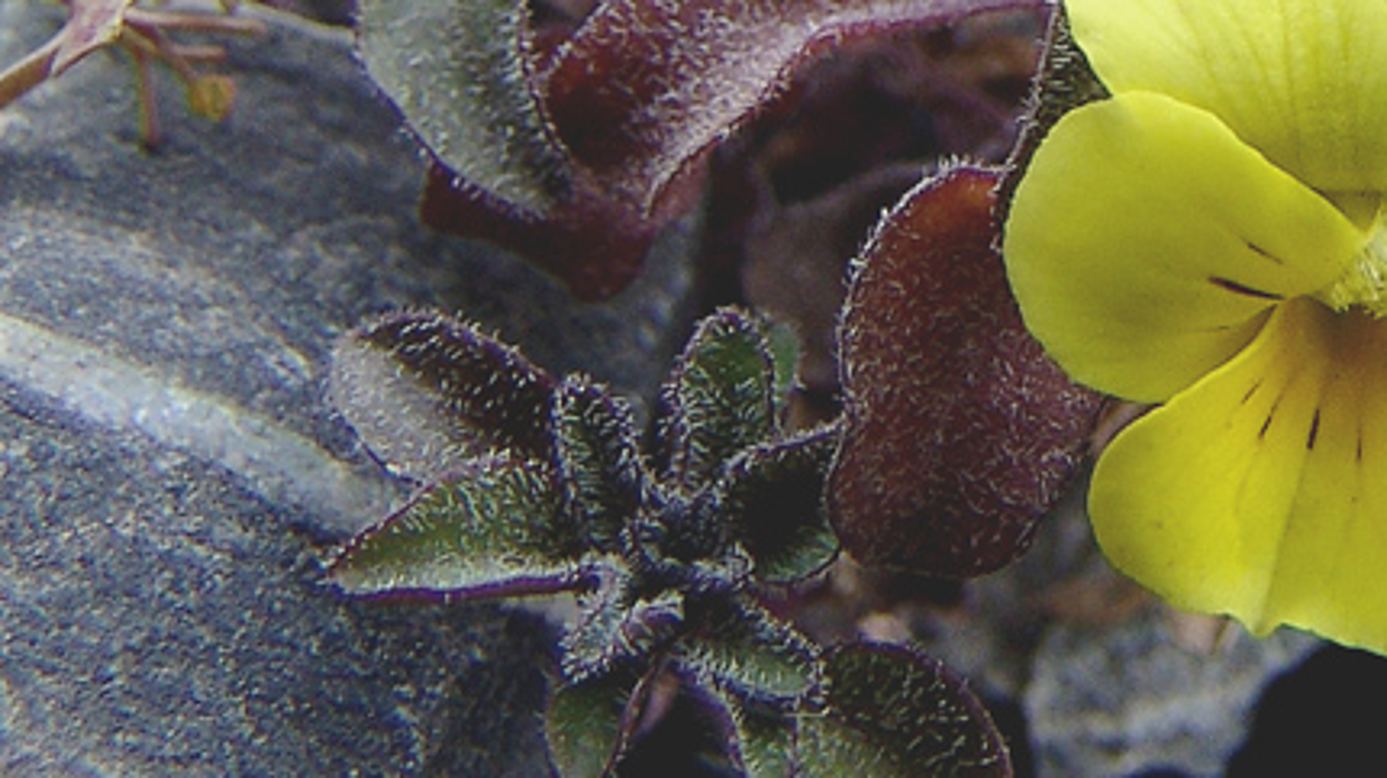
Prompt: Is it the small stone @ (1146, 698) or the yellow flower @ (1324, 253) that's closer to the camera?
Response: The yellow flower

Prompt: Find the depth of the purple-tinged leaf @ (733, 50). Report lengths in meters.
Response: 0.091 metres

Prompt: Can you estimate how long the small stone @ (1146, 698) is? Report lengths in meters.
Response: 0.012 metres

